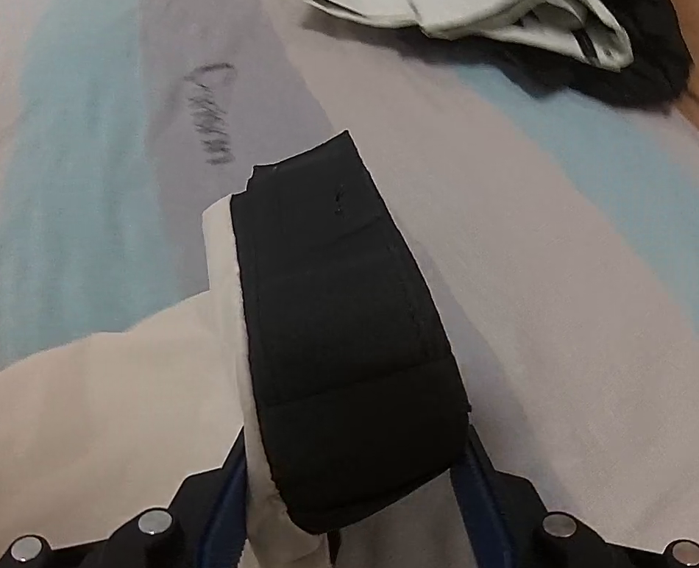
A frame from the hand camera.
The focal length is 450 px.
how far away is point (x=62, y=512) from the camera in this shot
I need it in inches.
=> 6.2 in or so.
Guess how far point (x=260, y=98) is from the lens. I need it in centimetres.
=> Roughly 35.6 cm from the viewpoint.
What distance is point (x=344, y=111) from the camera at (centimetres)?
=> Around 34.7 cm.
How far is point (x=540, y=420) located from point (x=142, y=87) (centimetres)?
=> Around 41.2 cm, point to point.
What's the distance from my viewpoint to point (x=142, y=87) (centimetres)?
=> Looks like 36.6 cm.
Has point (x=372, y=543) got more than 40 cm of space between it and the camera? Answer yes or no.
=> no
